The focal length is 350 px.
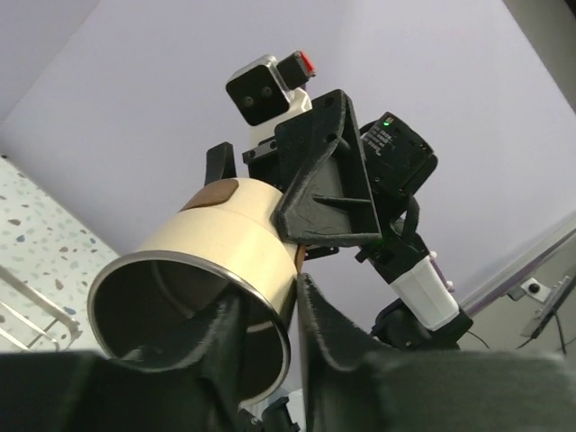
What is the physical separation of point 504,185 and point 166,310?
0.82 metres

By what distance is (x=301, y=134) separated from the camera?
24.5cm

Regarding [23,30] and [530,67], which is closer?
[23,30]

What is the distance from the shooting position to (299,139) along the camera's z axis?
0.806 feet

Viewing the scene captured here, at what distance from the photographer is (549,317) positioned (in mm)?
678

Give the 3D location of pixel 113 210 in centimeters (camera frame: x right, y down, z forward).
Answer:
(-40.9, -2.0, 79.2)

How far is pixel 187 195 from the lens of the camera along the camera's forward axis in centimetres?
78.7

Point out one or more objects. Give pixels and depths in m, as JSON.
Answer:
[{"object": "cream cup", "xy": [226, 236], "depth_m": 0.131}]

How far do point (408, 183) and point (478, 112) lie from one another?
53.2 cm

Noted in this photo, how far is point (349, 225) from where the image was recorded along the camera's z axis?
207 mm

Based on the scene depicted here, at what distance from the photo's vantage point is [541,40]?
201.0 centimetres

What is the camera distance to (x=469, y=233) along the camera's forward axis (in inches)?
31.84

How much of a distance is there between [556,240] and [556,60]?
1849 millimetres

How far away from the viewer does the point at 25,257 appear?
575 mm

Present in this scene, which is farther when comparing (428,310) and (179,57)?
(179,57)

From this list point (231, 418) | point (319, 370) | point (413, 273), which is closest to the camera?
point (319, 370)

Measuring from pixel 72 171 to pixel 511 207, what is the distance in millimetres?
988

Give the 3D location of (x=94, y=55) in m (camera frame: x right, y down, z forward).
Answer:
(-0.406, -0.332, 0.705)
